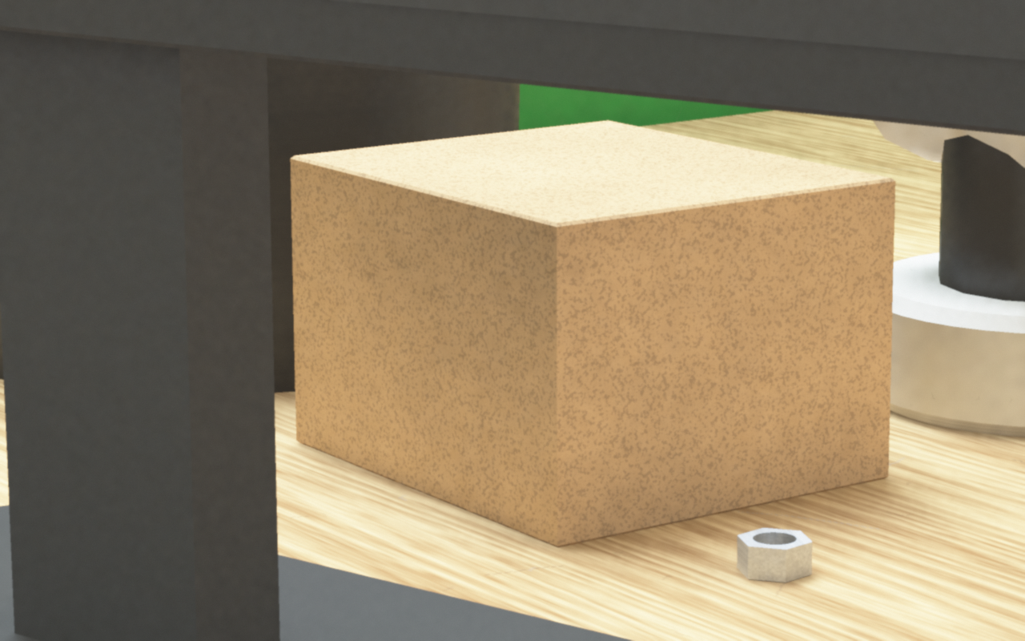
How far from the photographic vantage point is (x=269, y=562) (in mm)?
616

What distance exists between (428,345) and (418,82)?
14.6cm

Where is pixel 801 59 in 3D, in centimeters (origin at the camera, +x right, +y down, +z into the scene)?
(4.7, -4.2, 47.5)

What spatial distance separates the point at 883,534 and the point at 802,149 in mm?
605

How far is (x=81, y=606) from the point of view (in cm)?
62.1

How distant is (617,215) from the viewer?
0.722m

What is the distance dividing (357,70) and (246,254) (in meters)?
0.284

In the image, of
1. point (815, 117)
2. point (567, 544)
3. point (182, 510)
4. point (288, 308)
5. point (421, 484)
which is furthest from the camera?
point (815, 117)

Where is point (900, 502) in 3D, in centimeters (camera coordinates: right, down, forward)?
(10.2, 4.8, 76.8)

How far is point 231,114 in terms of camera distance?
589 mm

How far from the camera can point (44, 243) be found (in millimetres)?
609

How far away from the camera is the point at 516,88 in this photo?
948mm

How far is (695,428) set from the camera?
2.455 ft

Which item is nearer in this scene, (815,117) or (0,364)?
(0,364)

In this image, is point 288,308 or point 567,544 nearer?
point 567,544

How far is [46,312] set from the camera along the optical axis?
2.008 feet

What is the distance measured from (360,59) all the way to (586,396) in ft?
0.685
